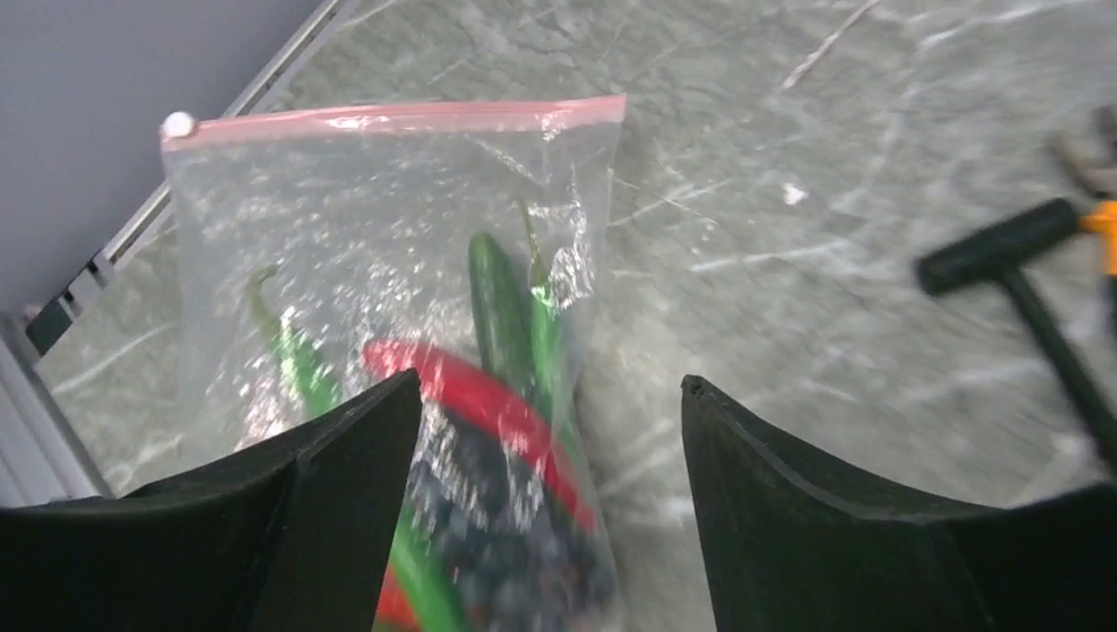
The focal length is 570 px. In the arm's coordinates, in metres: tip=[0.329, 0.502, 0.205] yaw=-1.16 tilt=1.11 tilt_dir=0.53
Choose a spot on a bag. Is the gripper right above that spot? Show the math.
Bag: pixel (393, 224)
Spot straight below the gripper: (632, 417)
Offset right in the picture ≈ -0.151 m
Offset up in the picture ≈ 0.124 m
Picture right, in the arm's axes = (cos(yaw), sin(yaw)) = (cos(-1.16), sin(-1.16)) = (0.399, -0.917)
Picture up, in the arm's axes = (-sin(yaw), cos(yaw)) = (0.917, 0.399)
Move = offset right · picture right + offset up · picture up = -0.151 · (0.399, -0.917) + 0.124 · (0.917, 0.399) = (0.053, 0.188) m
Goal = tip + move = (0.329, 0.502) + (0.053, 0.188) = (0.382, 0.690) m
Distance to move = √(0.053² + 0.188²) = 0.195 m
Lined up (within 0.02 m)? 0.195 ≥ 0.02, so no
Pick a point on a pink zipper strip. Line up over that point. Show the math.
Pink zipper strip: pixel (207, 131)
Spot straight below the gripper: (632, 417)
Offset right in the picture ≈ -0.227 m
Offset up in the picture ≈ 0.158 m
Picture right, in the arm's axes = (cos(yaw), sin(yaw)) = (cos(-1.16), sin(-1.16)) = (0.399, -0.917)
Picture up, in the arm's axes = (-sin(yaw), cos(yaw)) = (0.917, 0.399)
Move = offset right · picture right + offset up · picture up = -0.227 · (0.399, -0.917) + 0.158 · (0.917, 0.399) = (0.054, 0.271) m
Goal = tip + move = (0.329, 0.502) + (0.054, 0.271) = (0.383, 0.773) m
Distance to move = √(0.054² + 0.271²) = 0.276 m
Lined up before the move (within 0.02 m)? 0.276 ≥ 0.02, so no
